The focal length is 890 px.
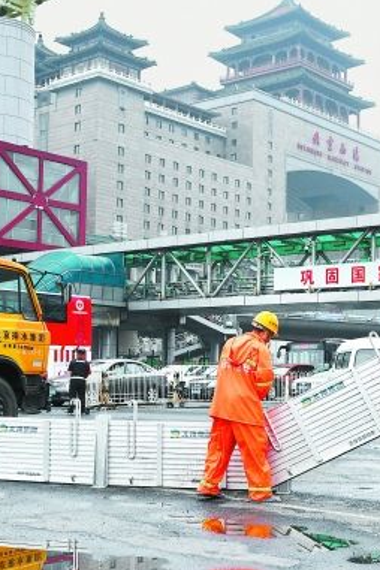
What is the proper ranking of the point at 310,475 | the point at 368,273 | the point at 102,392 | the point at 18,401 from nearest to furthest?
the point at 310,475 → the point at 18,401 → the point at 102,392 → the point at 368,273

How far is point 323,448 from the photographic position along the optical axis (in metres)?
8.76

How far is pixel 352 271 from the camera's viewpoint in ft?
141

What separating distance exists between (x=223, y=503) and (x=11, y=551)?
2.83 metres

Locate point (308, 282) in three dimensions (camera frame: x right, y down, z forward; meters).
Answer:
(5.96, -0.14, 44.54)

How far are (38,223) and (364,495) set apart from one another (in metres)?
59.7

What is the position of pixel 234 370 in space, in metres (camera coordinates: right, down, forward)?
(0.42, 0.81, 8.43)

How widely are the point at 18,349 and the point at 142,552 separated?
7.64 metres

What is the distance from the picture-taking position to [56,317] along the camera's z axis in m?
14.1

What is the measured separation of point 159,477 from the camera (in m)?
9.26

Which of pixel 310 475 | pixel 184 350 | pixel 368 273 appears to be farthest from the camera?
pixel 184 350

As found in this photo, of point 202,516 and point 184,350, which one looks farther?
point 184,350

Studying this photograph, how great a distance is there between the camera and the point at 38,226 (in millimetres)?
67087

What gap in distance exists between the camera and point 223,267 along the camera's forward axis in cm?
5534

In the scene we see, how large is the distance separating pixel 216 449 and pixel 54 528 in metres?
2.11

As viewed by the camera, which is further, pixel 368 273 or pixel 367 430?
pixel 368 273

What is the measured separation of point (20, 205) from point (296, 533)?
6068 centimetres

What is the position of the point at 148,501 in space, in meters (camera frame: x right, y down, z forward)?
(-0.40, 2.10, 8.46)

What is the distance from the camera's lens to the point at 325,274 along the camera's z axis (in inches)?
1731

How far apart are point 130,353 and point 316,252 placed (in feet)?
48.3

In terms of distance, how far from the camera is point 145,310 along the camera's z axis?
53.3 meters

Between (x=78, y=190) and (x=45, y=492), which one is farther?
(x=78, y=190)

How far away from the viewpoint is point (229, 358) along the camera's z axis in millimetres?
8455
